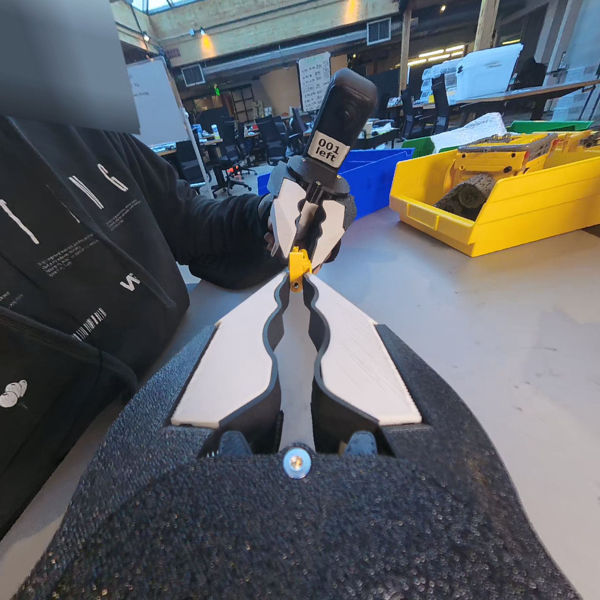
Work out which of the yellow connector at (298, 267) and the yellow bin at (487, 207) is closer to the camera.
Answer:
yellow connector
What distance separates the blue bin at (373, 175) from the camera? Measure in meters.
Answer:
0.499
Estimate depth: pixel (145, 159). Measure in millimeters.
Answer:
356
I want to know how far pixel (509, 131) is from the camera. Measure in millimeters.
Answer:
642
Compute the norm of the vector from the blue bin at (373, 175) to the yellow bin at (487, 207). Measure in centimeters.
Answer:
25.6
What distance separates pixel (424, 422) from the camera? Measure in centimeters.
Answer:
6.3
